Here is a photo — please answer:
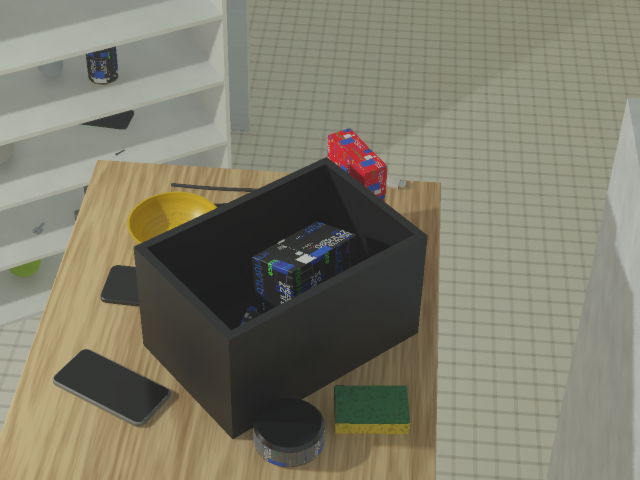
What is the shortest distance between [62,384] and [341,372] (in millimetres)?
350

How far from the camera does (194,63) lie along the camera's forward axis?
2854mm

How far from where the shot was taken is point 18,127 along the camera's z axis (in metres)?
2.66

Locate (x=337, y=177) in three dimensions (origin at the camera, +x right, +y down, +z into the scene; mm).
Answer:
(23, -82, 1671)

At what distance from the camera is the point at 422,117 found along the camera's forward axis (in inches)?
141.00

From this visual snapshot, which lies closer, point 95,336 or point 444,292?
point 95,336

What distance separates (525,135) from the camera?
3.53 meters

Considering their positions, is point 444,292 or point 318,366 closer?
point 318,366

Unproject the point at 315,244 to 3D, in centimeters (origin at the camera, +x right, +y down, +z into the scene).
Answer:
(-0.6, 0.6, 158.7)

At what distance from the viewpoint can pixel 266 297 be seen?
62.20 inches

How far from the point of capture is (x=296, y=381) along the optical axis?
1.57 m

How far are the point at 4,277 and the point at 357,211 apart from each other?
159.3 centimetres

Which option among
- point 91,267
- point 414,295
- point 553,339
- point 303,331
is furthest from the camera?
point 553,339

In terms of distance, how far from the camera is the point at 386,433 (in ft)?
5.10

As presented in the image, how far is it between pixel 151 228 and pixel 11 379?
3.674 feet

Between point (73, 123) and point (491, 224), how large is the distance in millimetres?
1120

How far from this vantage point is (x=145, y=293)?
1.58 meters
